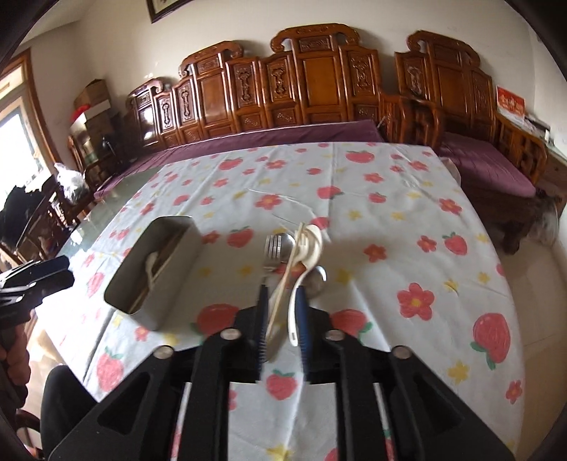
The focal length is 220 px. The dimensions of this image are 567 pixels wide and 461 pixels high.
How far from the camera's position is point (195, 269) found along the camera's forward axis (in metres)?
0.352

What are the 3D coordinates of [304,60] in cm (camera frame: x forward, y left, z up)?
(93.5, -12.8, 102.7)

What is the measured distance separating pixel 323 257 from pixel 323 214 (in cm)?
10.2

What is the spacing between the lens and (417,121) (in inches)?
27.82

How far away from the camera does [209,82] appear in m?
1.128

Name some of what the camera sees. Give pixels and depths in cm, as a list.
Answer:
- chopstick [279, 298]: 28.3 cm
- tray [166, 298]: 29.3 cm

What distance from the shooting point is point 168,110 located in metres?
1.300

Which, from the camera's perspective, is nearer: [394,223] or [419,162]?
[394,223]

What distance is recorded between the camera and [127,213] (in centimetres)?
57.6

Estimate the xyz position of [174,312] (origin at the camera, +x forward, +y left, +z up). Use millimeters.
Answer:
(296, 166, -113)

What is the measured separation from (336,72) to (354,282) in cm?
120.7

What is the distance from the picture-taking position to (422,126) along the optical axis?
674 millimetres

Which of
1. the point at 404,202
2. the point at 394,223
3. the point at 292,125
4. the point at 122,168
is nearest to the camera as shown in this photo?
the point at 394,223

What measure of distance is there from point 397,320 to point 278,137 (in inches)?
40.76

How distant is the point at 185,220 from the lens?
1.240 feet

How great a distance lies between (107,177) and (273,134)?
1.473 m

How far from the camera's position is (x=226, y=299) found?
0.982ft

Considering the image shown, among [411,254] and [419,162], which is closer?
[411,254]
